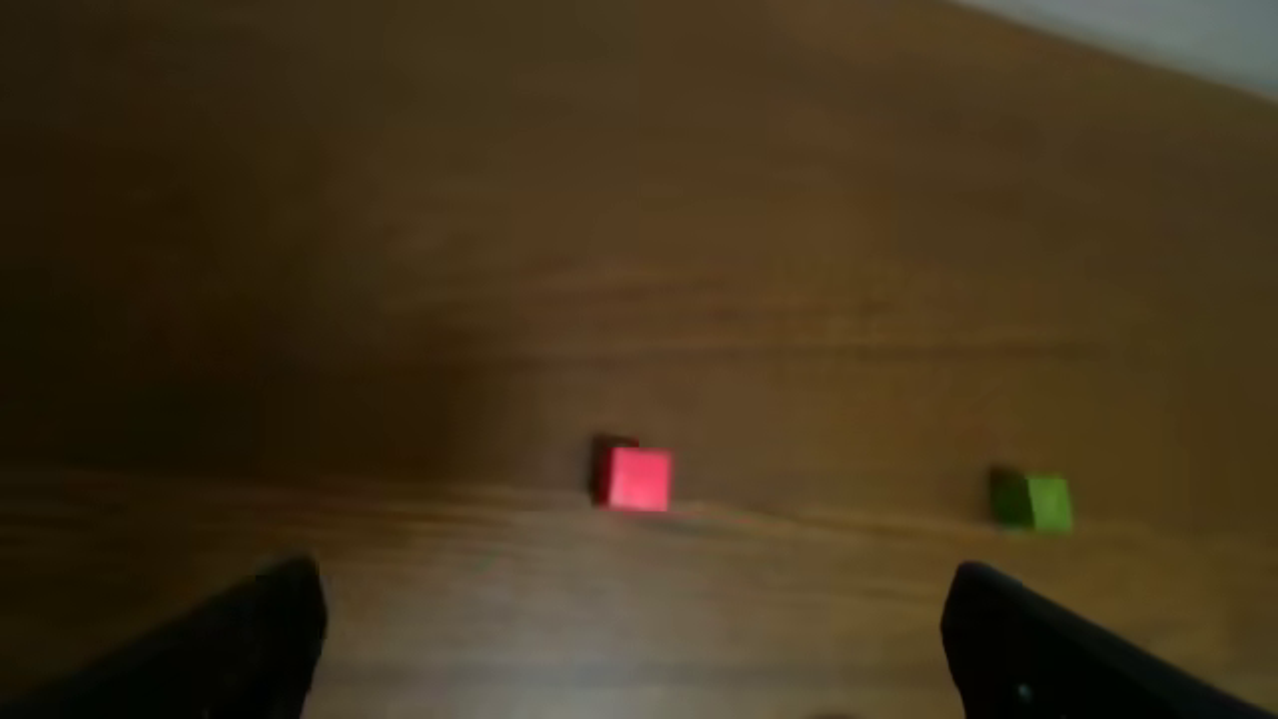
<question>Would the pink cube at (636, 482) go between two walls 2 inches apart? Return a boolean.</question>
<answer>True</answer>
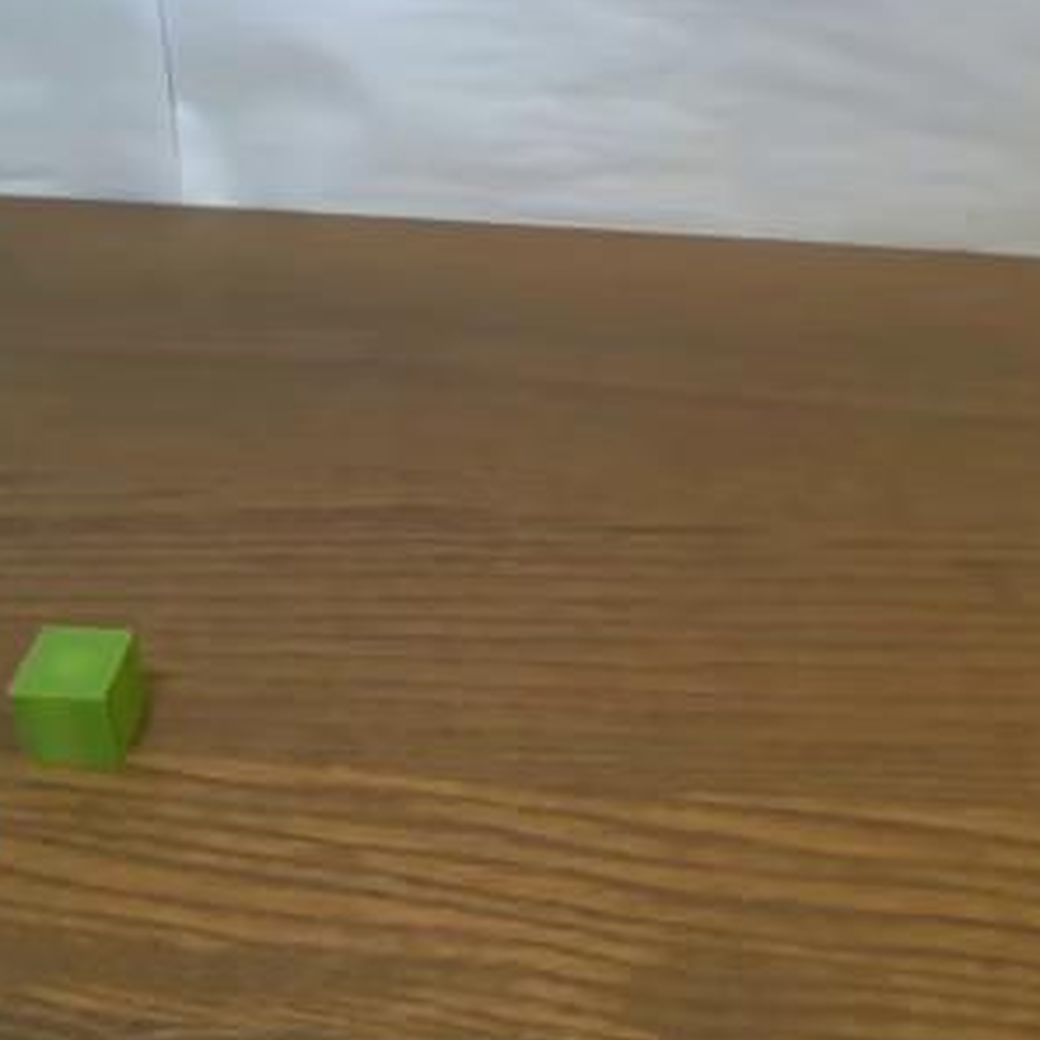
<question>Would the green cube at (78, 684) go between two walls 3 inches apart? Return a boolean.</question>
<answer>True</answer>
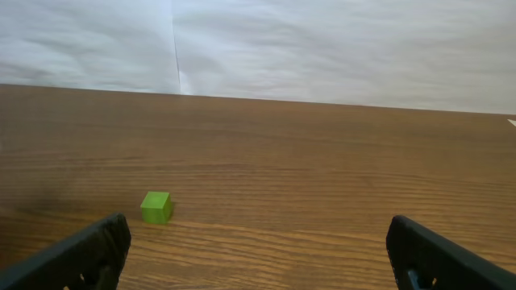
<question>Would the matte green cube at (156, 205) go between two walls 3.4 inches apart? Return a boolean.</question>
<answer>True</answer>
